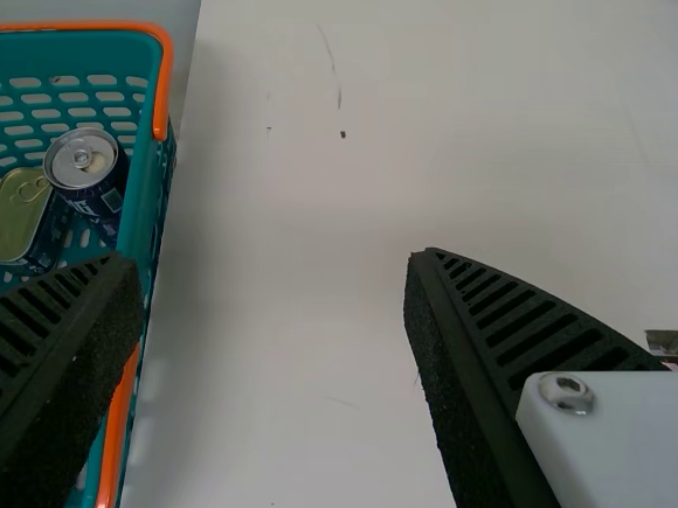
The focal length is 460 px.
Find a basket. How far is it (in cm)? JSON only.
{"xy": [12, 85], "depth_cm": 39.8}
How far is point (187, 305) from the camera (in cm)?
29.7
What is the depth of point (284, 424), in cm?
26.4
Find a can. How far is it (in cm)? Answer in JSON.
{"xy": [87, 164], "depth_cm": 33.4}
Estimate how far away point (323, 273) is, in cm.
30.6
